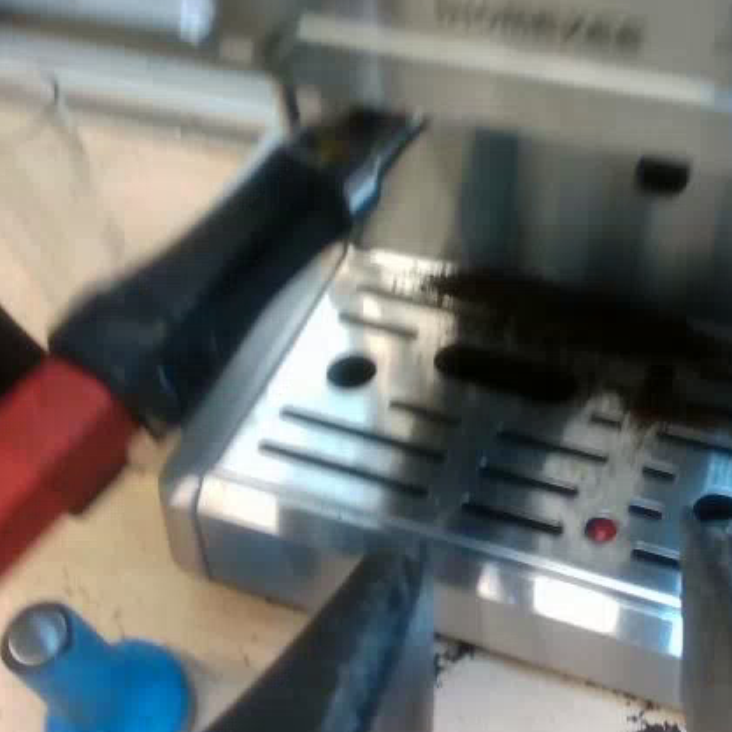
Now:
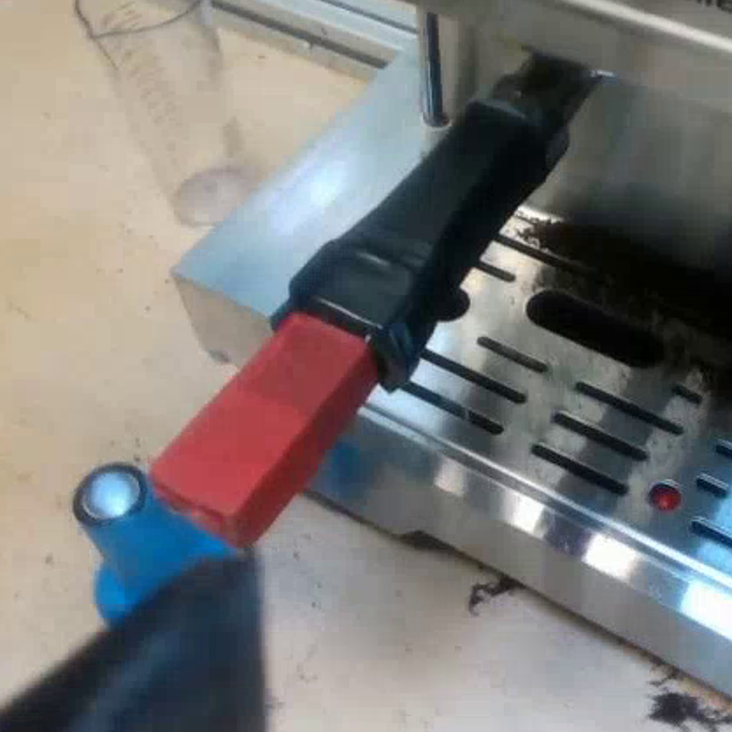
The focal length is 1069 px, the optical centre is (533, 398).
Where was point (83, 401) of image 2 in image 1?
hidden
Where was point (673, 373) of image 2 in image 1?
[588, 402]
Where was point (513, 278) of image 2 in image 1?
[416, 333]
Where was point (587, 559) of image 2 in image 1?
[534, 606]
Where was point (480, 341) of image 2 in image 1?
[392, 405]
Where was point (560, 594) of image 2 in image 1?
[514, 647]
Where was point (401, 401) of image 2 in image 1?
[322, 480]
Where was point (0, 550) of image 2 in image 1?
out of view
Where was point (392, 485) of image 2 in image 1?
[328, 569]
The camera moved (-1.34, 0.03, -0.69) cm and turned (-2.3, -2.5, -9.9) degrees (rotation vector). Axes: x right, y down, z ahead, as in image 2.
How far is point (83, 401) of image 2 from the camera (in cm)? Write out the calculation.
Same point in image 1: hidden, so can't triangulate
Estimated depth ≈ 45.5 cm
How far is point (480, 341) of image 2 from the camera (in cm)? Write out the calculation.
Same point in image 1: (392, 405)
Lens distortion: small
With the camera's turn undone = (392, 405) rotated by (2.3, 2.5, 9.9) degrees = (443, 342)
Parallax in x = 443 - 480 = -37 px
Pixels from centre = 443 - 533 = -90 px
Depth = (focal length · move right - pixels from centre · move ahead) / parallax = (1069 · (-1.34) - (-90) · (-0.69)) / (-37) = (-1432.46 - 62.1) / (-37) = -1494.56 / (-37) = 40.4 cm
